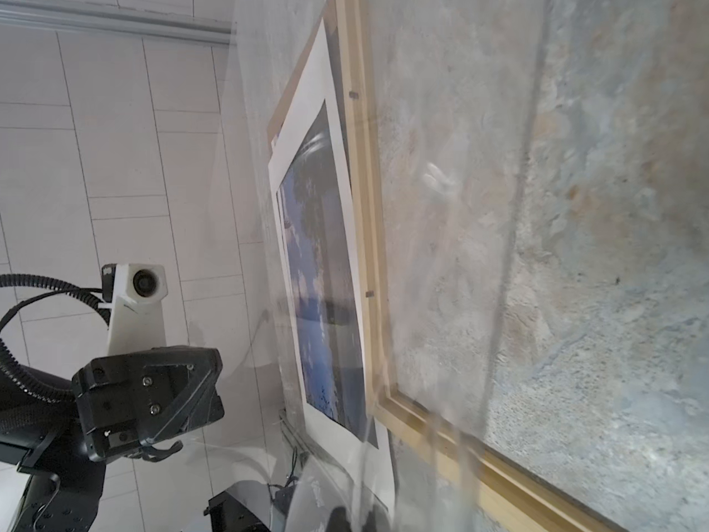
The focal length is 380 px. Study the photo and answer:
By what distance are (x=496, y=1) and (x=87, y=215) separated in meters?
0.789

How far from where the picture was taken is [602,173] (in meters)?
0.136

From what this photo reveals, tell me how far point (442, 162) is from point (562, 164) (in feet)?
0.257

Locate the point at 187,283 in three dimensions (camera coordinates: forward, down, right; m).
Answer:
(0.784, 0.039, -0.343)

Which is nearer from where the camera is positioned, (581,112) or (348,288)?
(581,112)

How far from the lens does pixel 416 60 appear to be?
236 mm

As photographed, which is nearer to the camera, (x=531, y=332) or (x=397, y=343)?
(x=531, y=332)

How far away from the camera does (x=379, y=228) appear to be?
0.963ft

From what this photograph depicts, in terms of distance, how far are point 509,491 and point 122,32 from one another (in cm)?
92.6

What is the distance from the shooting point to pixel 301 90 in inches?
17.26

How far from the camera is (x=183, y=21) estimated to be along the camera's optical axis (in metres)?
0.786

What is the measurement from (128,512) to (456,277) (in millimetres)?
837

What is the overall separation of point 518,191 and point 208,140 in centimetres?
77.4

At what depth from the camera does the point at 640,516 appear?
125 millimetres

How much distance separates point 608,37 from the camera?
13.3 centimetres

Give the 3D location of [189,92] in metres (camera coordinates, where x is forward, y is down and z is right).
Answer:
(0.811, -0.319, -0.330)

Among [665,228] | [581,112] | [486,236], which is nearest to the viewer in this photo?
[665,228]

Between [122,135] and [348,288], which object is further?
[122,135]

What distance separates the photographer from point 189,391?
0.966 feet

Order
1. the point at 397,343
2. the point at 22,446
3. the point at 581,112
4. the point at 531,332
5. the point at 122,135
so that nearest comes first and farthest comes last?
the point at 581,112
the point at 531,332
the point at 397,343
the point at 22,446
the point at 122,135

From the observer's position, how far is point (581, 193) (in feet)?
0.473

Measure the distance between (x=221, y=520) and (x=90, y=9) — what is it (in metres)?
0.830

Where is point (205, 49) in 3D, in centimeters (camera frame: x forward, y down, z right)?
(82.6, -40.1, -30.0)
